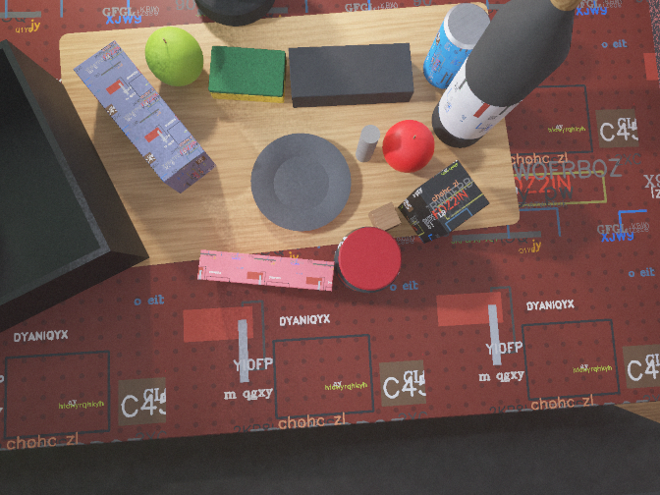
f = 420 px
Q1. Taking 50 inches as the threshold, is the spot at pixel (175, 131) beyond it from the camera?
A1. No

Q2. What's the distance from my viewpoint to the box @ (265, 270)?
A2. 21.5 inches

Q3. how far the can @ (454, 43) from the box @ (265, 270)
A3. 15.3 inches

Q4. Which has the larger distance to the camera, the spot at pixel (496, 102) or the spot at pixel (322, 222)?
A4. The spot at pixel (322, 222)

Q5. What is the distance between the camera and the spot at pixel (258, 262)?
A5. 21.6 inches

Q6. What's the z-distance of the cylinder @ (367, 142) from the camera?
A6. 22.6 inches

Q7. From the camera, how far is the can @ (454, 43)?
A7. 22.1 inches

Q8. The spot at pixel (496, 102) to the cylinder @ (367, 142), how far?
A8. 6.6 inches

